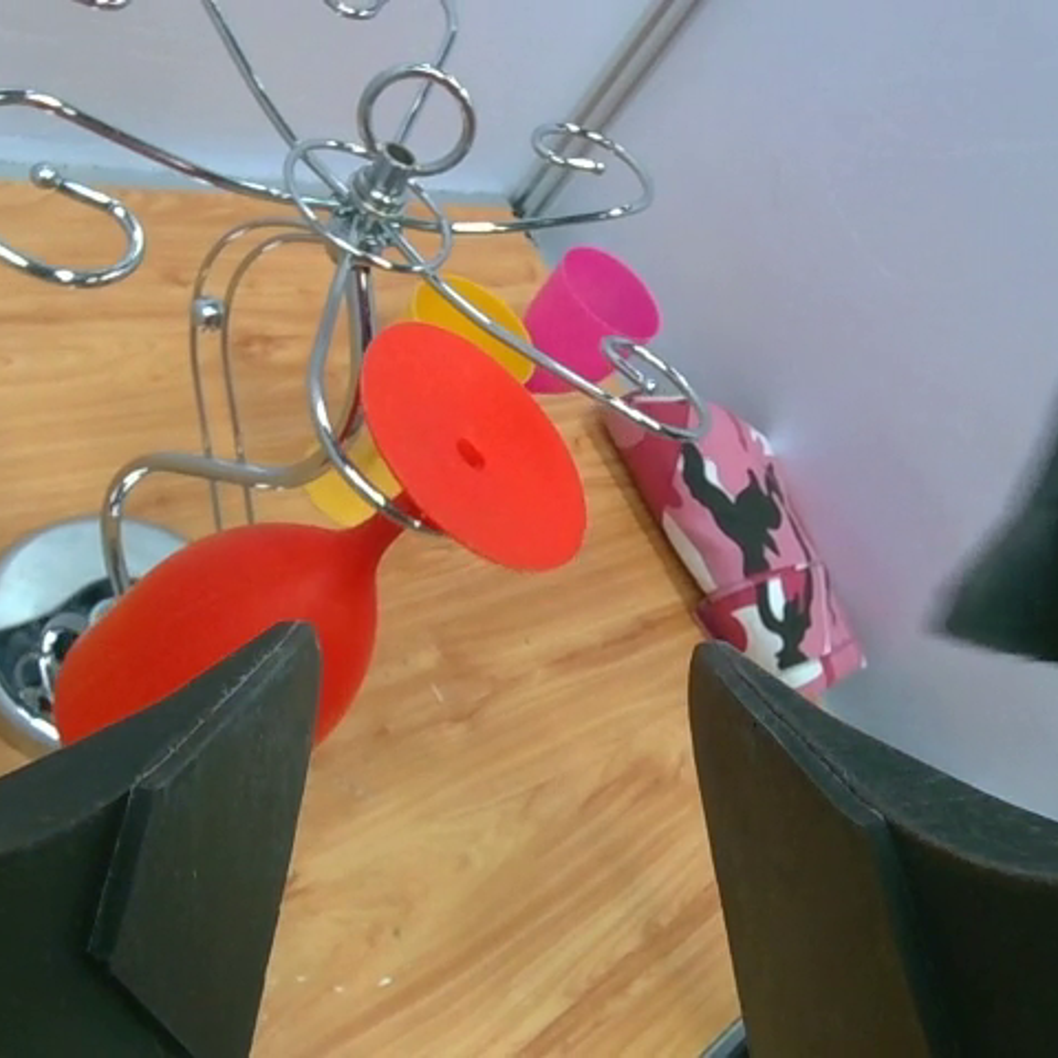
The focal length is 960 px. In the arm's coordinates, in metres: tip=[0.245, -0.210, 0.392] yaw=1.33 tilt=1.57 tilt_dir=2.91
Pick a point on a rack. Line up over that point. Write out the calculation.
Rack: pixel (56, 583)
Going straight down, the gripper lands: below the picture
Error right in the picture ≈ -0.068 m
Error up in the picture ≈ 0.212 m
Picture right, in the arm's axes = (cos(yaw), sin(yaw)) = (cos(1.33), sin(1.33)) = (0.238, 0.971)
Picture up, in the arm's axes = (-sin(yaw), cos(yaw)) = (-0.971, 0.238)
Move = error right × picture right + error up × picture up = -0.068 × (0.238, 0.971) + 0.212 × (-0.971, 0.238) = (-0.222, -0.016) m
New position = tip + move = (0.245, -0.210) + (-0.222, -0.016) = (0.023, -0.226) m
Distance to move = √((-0.222)² + (-0.016)²) = 0.223 m
Lined up before the move (within 0.02 m)? 0.223 ≥ 0.02, so no
